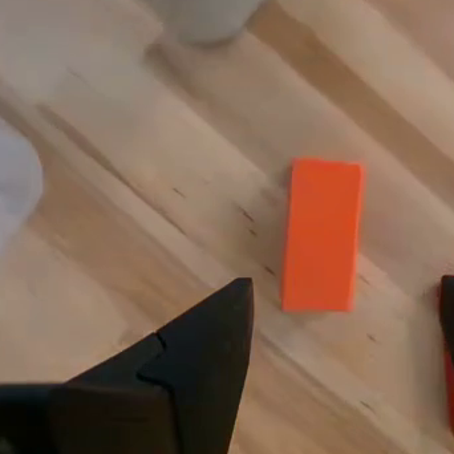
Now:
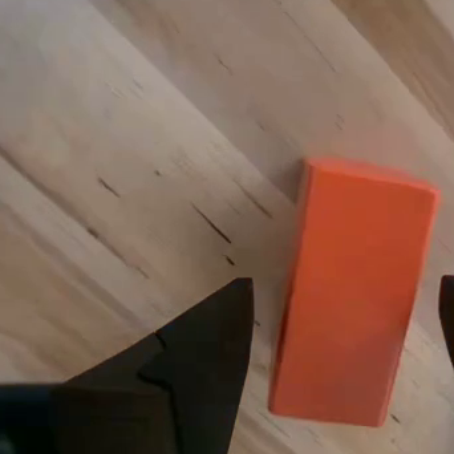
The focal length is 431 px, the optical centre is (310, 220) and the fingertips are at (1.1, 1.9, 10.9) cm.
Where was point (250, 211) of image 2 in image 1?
[263, 200]
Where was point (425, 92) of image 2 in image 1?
[360, 120]
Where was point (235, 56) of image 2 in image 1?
[249, 110]
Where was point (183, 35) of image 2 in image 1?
[220, 102]
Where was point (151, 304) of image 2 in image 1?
[208, 268]
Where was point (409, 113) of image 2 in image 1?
[352, 132]
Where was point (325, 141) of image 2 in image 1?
[303, 152]
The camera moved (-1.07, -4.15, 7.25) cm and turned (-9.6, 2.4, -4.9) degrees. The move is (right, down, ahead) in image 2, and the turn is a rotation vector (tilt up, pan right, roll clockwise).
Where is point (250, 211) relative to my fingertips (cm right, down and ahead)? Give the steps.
In image 1: (263, 200)
Lens distortion: small
With the camera's turn undone = (263, 200) rotated by (9.6, -2.4, 4.9) degrees = (248, 121)
Disparity in y = 121 - 211 = -90 px
Pixels from centre = 121 - 220 = -99 px
Depth = (focal length * move down - pixels from centre * move ahead) / disparity = (431 * (-4.15) - (-99) * 7.25) / (-90) = (-1788.65 - (-717.75)) / (-90) = -1070.9 / (-90) = 11.9 cm
Right of the camera = (x - centre x) * depth / focal length = (250 - 310) * 11.9 / 431 = -1.7 cm
Down from the camera = (y - centre y) * depth / focal length = (211 - 220) * 11.9 / 431 = -0.2 cm
From the fingertips = (right, down, depth) - fingertips = (-1.7, -0.2, 11.9) - (1.1, 1.9, 10.9) = (-2.8, -2.1, 1.0) cm
Between the fingers? no
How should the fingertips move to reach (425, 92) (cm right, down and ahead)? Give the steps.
In image 1: (360, 120)
Lens distortion: small
With the camera's turn undone = (360, 120) rotated by (9.6, -2.4, 4.9) degrees = (356, 45)
Disparity in x = 356 - 425 = -69 px
Pixels from centre = 356 - 310 = 46 px
Depth = (focal length * move right - pixels from centre * move ahead) / disparity = (431 * (-1.07) - 46 * 7.25) / (-69) = (-461.17 - 333.5) / (-69) = -794.67 / (-69) = 11.5 cm
Right of the camera = (x - centre x) * depth / focal length = (425 - 310) * 11.5 / 431 = 3.1 cm
Down from the camera = (y - centre y) * depth / focal length = (92 - 220) * 11.5 / 431 = -3.4 cm
From the fingertips = (right, down, depth) - fingertips = (3.1, -3.4, 11.5) - (1.1, 1.9, 10.9) = (2.0, -5.3, 0.6) cm
Between the fingers? no
